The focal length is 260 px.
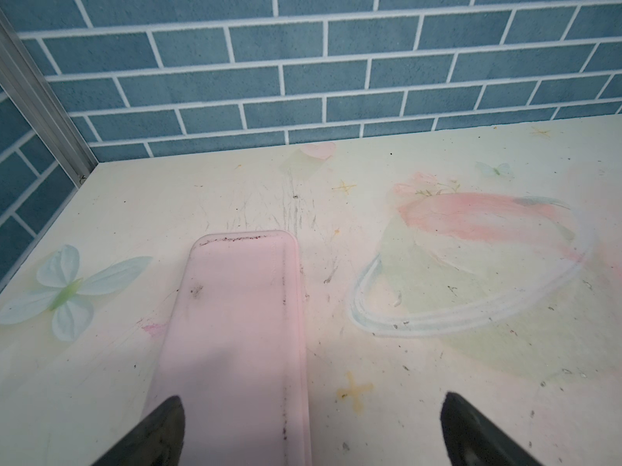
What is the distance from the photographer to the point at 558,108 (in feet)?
1.540

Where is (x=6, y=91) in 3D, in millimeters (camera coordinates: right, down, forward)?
(-370, -162, 332)

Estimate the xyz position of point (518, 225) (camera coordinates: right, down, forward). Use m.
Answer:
(0.214, -0.006, 0.270)

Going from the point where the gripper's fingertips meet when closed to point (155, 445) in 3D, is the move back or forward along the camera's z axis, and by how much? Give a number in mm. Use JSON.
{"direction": "back", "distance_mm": 20}

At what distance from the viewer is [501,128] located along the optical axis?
16.68 inches

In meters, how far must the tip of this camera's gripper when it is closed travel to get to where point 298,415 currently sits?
0.083

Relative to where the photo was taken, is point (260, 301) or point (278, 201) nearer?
point (260, 301)

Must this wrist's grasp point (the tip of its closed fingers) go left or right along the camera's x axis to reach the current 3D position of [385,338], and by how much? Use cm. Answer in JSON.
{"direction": "right", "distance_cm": 5.7}

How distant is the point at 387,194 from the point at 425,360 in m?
0.185

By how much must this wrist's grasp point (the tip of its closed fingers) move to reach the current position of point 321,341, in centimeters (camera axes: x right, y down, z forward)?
(0.9, 1.8, 10.0)

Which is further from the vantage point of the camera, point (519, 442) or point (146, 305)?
point (146, 305)

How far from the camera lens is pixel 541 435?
146 mm

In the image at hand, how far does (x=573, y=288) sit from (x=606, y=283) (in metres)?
0.031

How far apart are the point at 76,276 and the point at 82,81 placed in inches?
10.38

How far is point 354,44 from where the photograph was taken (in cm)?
37.2

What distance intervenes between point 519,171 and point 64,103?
0.613 metres

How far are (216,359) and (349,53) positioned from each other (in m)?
0.390

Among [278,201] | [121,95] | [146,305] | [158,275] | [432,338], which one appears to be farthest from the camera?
[121,95]

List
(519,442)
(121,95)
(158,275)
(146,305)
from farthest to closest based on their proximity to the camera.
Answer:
(121,95)
(158,275)
(146,305)
(519,442)

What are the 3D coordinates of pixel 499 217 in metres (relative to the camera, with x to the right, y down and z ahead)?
(0.201, -0.014, 0.280)

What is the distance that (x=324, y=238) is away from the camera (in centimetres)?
26.5

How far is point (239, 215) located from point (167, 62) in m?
0.226

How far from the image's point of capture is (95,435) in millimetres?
152

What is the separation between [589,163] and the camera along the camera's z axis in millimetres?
349

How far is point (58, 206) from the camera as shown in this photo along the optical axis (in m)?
0.360

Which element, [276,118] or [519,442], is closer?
[519,442]

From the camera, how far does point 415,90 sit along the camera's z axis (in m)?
0.422
